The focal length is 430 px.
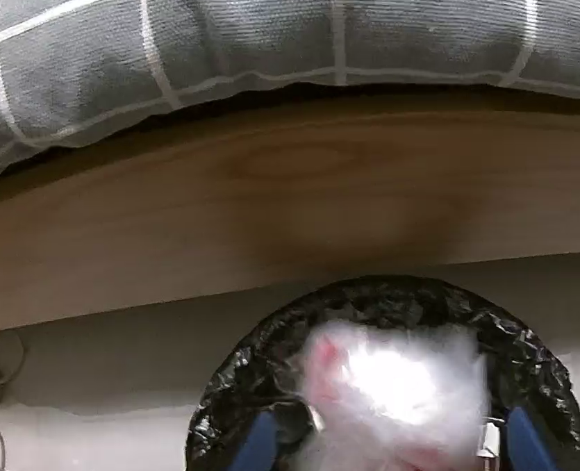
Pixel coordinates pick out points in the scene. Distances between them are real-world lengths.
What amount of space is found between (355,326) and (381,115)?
18.4 centimetres

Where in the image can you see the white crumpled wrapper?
(387, 460)

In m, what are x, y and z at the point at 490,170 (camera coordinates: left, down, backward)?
(-0.092, -0.033, -0.184)

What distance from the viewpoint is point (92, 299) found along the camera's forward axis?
295 mm

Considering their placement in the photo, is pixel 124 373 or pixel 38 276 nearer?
pixel 38 276

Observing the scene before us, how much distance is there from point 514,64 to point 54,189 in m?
0.184

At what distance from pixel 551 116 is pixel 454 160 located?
4.8 centimetres

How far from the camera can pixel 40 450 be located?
0.539 metres

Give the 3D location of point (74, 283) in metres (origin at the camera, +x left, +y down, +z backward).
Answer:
(0.150, 0.026, -0.266)

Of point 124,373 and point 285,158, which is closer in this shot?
point 285,158

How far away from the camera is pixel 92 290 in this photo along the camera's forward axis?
280 mm

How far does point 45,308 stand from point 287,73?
29.1 cm

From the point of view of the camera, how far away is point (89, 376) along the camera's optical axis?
1.875 ft

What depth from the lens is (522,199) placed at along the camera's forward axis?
0.208 m

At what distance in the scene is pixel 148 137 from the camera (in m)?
0.163

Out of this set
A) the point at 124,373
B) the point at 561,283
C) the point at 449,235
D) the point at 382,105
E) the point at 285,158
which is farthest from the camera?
the point at 124,373

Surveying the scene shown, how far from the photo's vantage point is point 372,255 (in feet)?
0.893

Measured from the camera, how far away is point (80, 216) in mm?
196

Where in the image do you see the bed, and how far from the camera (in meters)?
(324, 30), 0.098 meters

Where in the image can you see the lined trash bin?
(540, 374)
